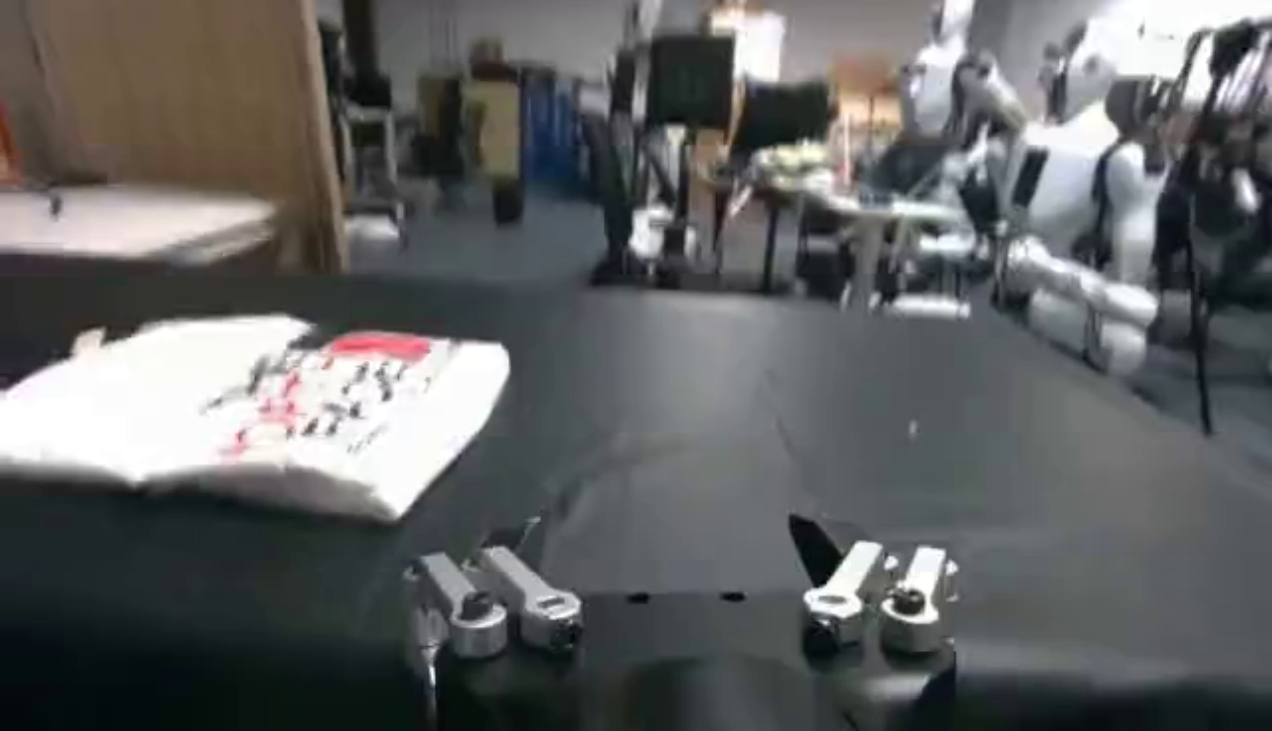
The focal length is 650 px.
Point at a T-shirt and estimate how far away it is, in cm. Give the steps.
Location: (249, 410)
Edge pixels: (24, 379), (476, 435)
Size in the image = sqrt((476 - 24)**2 + (435 - 379)**2) = 455 px
True size ~ 30.5 cm
Distance from the camera = focal length * true size / size in the image = 650 * 30.5 / 455 = 43.6 cm
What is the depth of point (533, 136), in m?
7.272
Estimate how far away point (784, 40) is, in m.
6.630
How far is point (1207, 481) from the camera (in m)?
0.461
